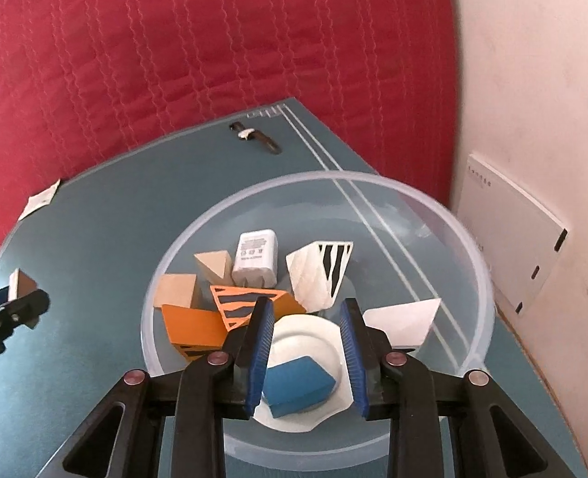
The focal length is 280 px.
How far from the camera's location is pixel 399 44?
0.52 metres

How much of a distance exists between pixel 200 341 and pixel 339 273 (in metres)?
0.09

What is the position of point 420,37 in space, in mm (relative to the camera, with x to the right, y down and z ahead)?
(312, -505, 515)

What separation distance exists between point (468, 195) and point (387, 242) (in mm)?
742

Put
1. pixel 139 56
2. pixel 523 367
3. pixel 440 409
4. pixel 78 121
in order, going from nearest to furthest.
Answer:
pixel 440 409 → pixel 523 367 → pixel 139 56 → pixel 78 121

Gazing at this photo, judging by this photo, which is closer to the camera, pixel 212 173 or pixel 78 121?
pixel 212 173

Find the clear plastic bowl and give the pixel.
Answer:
[322, 177]

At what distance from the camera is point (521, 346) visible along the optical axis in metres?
0.60

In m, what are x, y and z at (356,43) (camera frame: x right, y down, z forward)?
(0.138, -0.444, 0.515)

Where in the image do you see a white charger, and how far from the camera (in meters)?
[256, 258], 0.196 meters

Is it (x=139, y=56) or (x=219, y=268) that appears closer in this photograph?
(x=219, y=268)

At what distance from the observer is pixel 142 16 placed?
15.02 inches

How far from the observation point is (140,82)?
1.563 feet

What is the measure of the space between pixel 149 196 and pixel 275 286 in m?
0.26

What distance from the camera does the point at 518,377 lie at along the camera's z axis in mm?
113

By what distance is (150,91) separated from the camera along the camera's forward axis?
49.6cm

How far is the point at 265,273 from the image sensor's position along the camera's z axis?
19.2 cm

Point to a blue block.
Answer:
[299, 383]

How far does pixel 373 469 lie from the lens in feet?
0.34

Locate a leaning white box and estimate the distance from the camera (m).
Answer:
[513,234], 0.598 m

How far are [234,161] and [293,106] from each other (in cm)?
23.2
